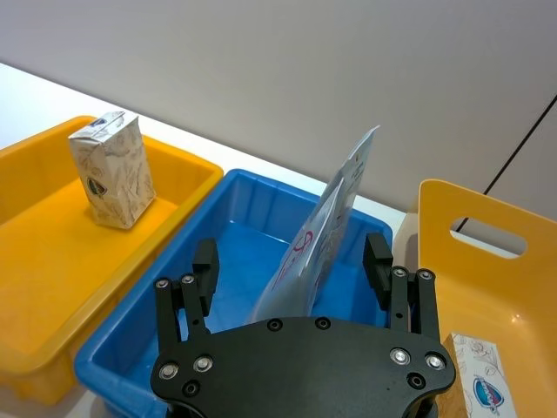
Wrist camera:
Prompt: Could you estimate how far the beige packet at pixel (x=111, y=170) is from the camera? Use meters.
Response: About 0.299 meters

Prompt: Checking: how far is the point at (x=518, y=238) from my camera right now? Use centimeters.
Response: About 49.5 centimeters

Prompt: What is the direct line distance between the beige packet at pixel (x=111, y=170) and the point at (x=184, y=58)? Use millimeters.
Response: About 257 millimeters

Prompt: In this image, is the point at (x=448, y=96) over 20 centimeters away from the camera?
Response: Yes

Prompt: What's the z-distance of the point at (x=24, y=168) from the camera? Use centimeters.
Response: About 31.6 centimeters

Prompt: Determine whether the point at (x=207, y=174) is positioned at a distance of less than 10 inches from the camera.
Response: No

